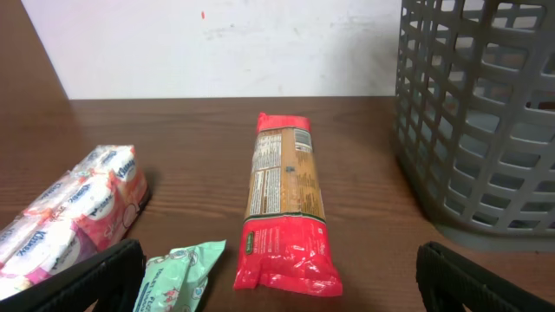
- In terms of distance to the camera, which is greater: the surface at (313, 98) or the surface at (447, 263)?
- the surface at (313, 98)
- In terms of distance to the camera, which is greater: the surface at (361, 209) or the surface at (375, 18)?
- the surface at (375, 18)
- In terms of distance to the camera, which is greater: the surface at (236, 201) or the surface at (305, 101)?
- the surface at (305, 101)
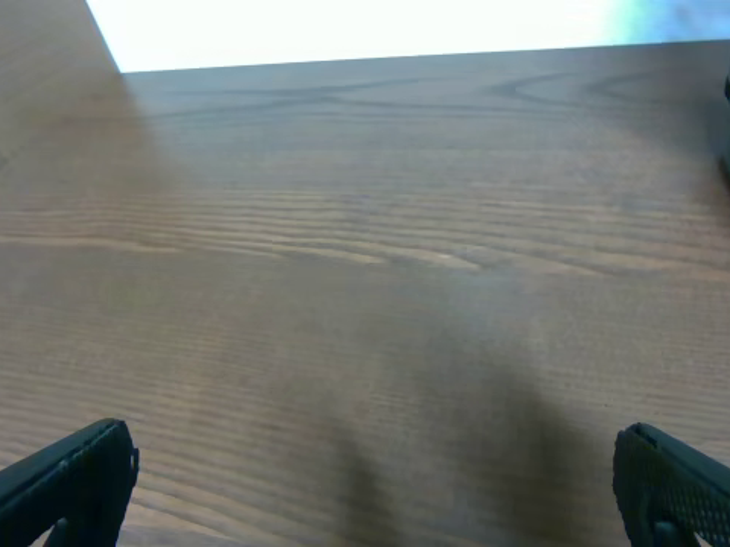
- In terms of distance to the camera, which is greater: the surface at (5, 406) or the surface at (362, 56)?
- the surface at (362, 56)
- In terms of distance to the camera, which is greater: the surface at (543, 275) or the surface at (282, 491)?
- the surface at (543, 275)
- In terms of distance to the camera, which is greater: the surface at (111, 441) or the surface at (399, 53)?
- the surface at (399, 53)
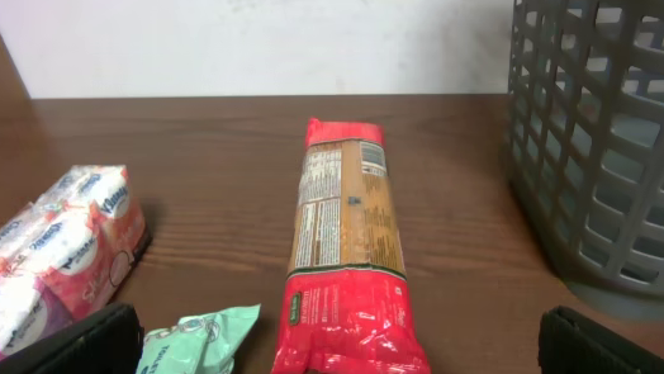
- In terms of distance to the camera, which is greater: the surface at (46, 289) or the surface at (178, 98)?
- the surface at (178, 98)
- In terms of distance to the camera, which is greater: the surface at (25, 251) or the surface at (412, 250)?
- the surface at (412, 250)
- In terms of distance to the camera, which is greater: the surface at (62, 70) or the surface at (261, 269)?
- the surface at (62, 70)
